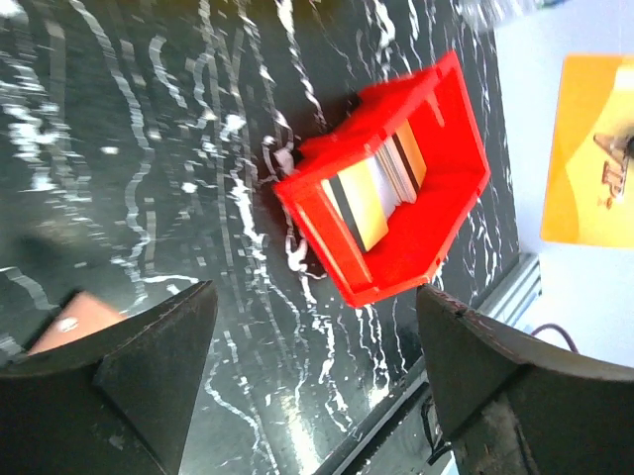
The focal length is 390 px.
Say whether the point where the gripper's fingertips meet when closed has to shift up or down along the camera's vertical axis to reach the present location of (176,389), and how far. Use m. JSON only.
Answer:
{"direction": "down", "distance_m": 0.023}

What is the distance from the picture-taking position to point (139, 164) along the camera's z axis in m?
0.22

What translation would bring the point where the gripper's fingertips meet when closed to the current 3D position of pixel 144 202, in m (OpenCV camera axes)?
(-0.099, -0.042, 0.073)

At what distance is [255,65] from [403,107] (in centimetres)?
10.8

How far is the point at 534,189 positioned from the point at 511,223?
7.5cm

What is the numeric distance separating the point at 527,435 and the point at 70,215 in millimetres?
215

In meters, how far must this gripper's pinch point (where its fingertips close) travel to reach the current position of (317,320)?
0.18

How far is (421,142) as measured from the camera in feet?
1.22

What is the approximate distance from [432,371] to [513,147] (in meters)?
0.57

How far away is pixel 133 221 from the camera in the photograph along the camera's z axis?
0.22 m

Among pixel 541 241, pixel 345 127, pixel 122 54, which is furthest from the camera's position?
pixel 541 241

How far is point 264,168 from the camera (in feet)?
0.91

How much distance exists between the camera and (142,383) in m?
0.09

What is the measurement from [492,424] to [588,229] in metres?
0.13

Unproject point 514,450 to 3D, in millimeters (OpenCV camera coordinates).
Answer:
(39, 41, 75)

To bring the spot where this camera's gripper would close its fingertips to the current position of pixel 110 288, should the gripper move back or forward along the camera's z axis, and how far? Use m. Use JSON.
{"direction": "forward", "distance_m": 0.062}

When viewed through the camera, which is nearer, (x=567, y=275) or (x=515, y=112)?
(x=515, y=112)

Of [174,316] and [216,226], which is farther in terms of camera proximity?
[216,226]

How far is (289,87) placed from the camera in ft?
0.96

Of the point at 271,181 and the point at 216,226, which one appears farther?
the point at 271,181

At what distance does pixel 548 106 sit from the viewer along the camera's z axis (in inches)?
22.29

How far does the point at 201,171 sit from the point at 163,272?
0.07 meters

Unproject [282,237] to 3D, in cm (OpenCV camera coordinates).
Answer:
(-2.7, -0.3, 29.3)

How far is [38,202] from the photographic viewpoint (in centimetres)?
18.8

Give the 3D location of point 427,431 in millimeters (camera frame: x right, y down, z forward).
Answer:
(125, 218, 438)

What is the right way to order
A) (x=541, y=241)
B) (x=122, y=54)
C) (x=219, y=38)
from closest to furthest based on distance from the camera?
(x=122, y=54) < (x=219, y=38) < (x=541, y=241)

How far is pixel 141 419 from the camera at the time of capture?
0.09 m
